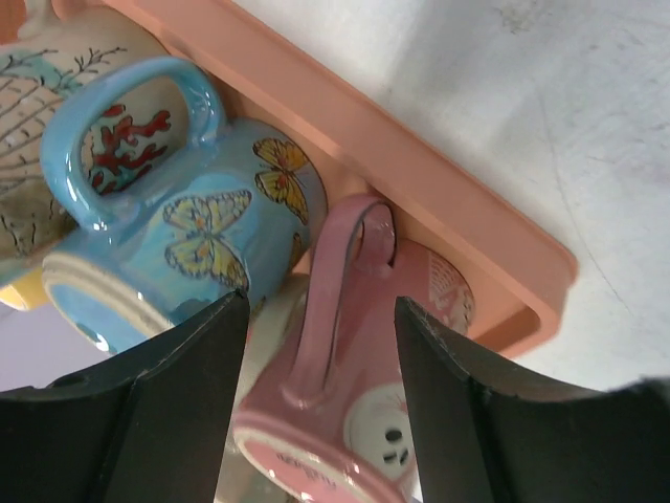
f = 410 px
What's the distance between the pink mug @ (351, 414) and the peach tray @ (450, 224)?
~3.5 inches.
Guess how far pixel (53, 361) is from the lens.
~19.2 inches.
Depth reading at the pink mug @ (351, 414)?
~6.2 inches.
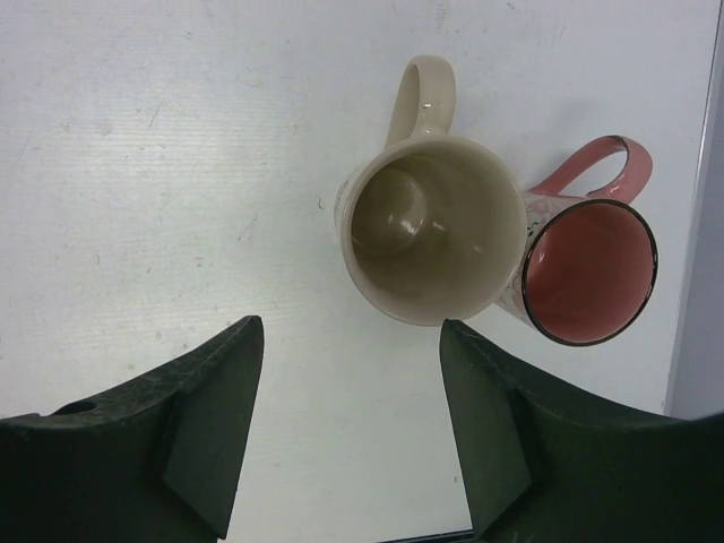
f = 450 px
What's the distance between pixel (71, 214) and the pink mug @ (588, 272)?
~14.4 inches.
Guess how far the pink mug @ (588, 272) is from the lens.
~12.2 inches.
Depth reading at the worktop @ (171, 147)?
~12.3 inches.
